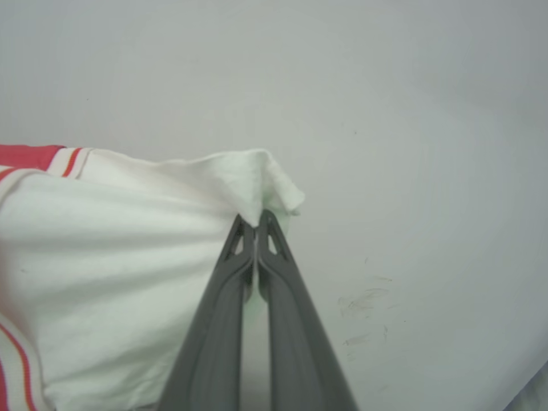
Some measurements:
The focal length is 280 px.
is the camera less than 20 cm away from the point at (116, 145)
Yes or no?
No.
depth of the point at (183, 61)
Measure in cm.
~30.6 cm.
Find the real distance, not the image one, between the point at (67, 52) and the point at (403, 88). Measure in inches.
~16.0 in.
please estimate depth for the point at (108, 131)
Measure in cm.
~31.7 cm.
